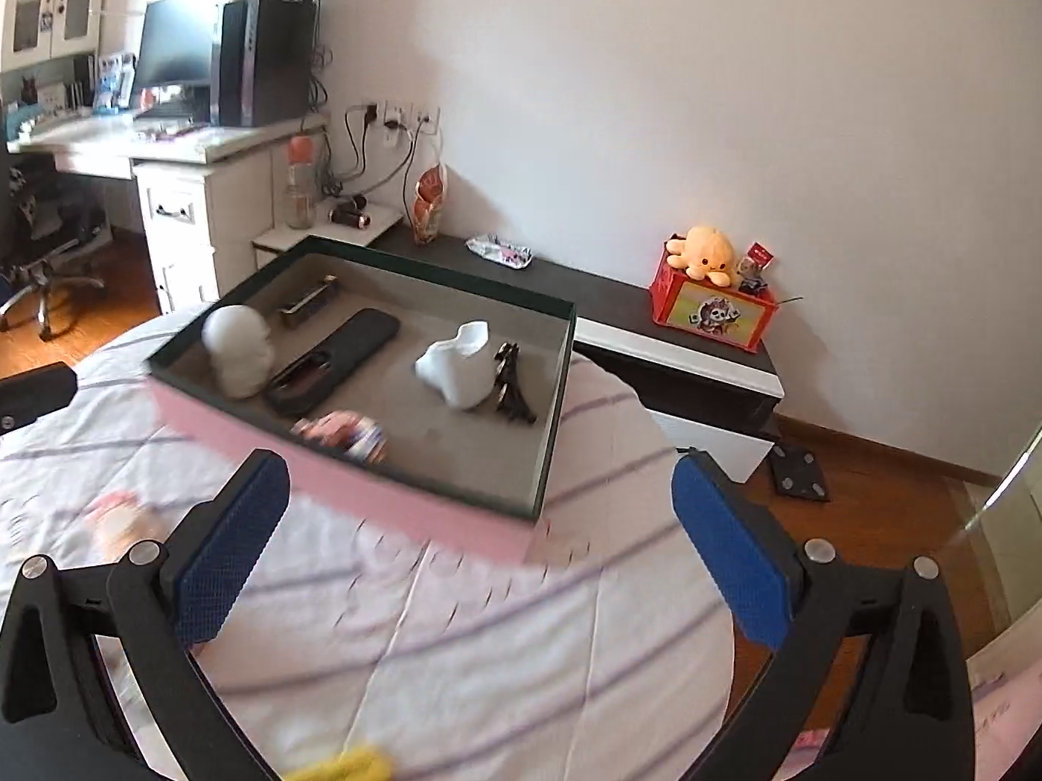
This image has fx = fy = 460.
Question: After rotating the photo 90 degrees clockwise, is the orange plush higher or lower than the white figurine?
Answer: lower

Question: Hit the orange plush from its left side, as seen in the image: would it move toward the picture's middle?
Answer: no

